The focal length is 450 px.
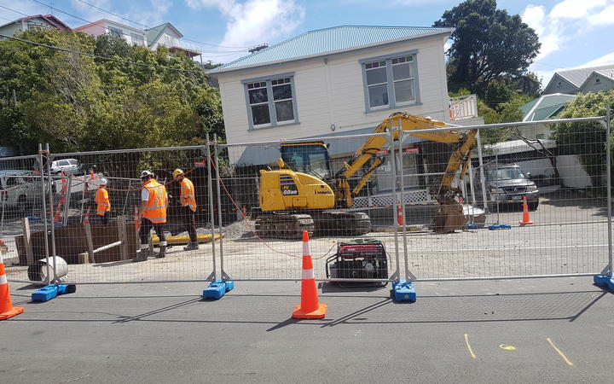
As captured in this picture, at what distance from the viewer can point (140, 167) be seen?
1446 cm

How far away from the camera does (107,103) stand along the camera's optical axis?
21.9m

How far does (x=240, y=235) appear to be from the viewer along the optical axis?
45.6 feet

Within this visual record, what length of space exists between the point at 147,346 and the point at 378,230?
29.6ft

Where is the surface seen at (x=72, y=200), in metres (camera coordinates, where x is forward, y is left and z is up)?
(12.69, 6.60, -0.23)

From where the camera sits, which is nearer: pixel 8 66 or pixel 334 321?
pixel 334 321

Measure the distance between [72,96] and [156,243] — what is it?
14.9m

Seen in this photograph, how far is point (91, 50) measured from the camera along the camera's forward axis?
26.9m

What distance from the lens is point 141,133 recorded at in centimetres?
1919

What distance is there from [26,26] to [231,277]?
58897mm

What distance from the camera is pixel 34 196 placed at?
33.6 ft

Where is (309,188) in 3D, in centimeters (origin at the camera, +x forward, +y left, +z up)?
(1248, -8, 11)

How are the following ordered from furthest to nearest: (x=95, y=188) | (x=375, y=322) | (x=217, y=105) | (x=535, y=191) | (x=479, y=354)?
1. (x=217, y=105)
2. (x=95, y=188)
3. (x=535, y=191)
4. (x=375, y=322)
5. (x=479, y=354)

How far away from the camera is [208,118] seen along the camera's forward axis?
31.8m

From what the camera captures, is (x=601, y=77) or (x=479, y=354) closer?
(x=479, y=354)

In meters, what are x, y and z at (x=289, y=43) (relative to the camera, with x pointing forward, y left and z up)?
(22.52, 0.87, 7.45)

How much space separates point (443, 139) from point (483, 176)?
1.53 metres

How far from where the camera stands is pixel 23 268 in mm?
9789

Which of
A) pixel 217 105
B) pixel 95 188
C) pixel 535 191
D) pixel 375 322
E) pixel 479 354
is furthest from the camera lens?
pixel 217 105

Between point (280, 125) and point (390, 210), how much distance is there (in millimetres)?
10481

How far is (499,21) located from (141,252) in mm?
56305

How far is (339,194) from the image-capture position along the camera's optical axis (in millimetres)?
13070

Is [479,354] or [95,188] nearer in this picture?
[479,354]
